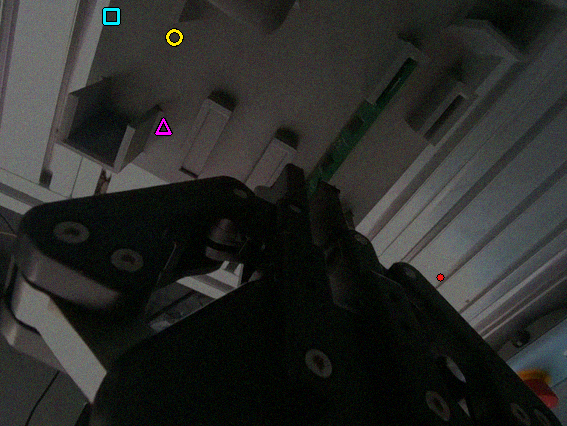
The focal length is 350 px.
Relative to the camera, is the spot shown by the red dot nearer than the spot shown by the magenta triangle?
nope
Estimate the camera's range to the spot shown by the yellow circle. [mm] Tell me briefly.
Roughly 202 millimetres.
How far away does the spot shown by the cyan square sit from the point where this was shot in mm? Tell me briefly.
Maybe 198 millimetres.
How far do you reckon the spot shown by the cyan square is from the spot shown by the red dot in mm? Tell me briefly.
About 303 millimetres apart.
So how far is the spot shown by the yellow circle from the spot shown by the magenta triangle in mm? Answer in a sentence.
It's about 56 millimetres.
